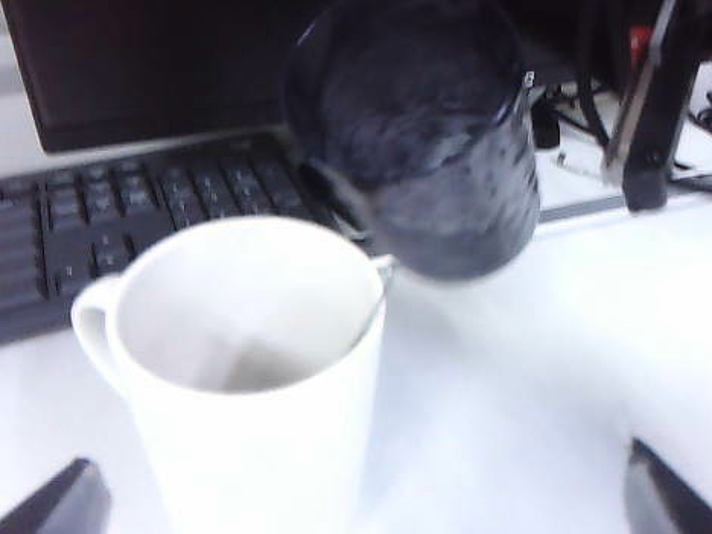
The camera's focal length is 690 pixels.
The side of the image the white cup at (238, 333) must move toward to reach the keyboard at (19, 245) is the left.
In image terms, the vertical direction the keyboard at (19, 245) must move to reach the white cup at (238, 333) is down.
